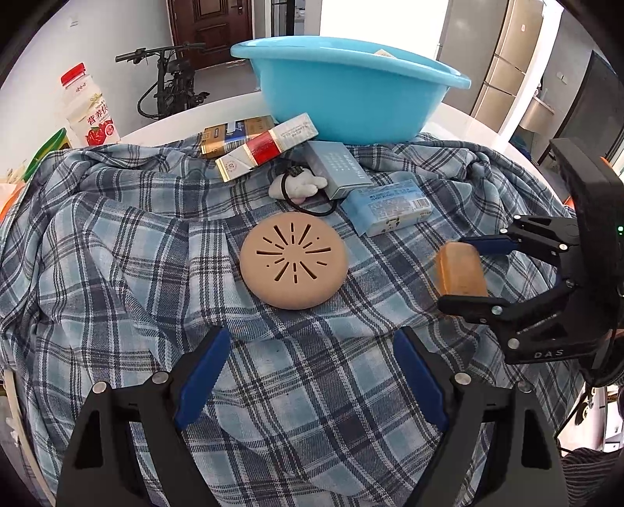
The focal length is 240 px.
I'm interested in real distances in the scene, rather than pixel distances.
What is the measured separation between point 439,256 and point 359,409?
5.34 inches

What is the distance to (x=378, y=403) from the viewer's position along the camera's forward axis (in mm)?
141

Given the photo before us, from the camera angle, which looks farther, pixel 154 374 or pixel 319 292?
pixel 319 292

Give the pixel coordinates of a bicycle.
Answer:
(172, 84)

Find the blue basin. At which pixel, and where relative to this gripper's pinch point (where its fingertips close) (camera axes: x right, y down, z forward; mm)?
(351,84), offset (36, -193, 36)

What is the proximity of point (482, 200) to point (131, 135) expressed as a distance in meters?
0.575

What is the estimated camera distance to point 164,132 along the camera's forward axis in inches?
11.73

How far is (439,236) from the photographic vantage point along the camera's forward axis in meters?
0.210

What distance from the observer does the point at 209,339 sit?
0.095 m

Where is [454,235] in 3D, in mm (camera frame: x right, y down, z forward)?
(146, -29, 214)

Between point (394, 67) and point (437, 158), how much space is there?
128 mm

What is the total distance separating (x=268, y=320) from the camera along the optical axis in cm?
15.7

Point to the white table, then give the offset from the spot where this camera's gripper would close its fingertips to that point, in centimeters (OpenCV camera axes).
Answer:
[460,125], offset (31.0, -32.2, 23.4)

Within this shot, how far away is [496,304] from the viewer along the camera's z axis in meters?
0.121

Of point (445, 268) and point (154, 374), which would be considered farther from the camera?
point (445, 268)

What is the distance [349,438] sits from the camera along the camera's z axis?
0.420 feet

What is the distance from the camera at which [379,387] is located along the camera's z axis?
14.6 cm

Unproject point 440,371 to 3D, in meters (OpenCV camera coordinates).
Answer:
(0.049, 0.041, 0.074)

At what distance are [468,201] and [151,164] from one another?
366 mm

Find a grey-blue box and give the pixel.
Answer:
(339, 168)

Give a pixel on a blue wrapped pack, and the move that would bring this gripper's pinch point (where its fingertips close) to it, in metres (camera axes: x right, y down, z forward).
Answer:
(390, 203), offset (0.069, -0.087, 0.066)

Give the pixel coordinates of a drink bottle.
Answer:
[92, 111]
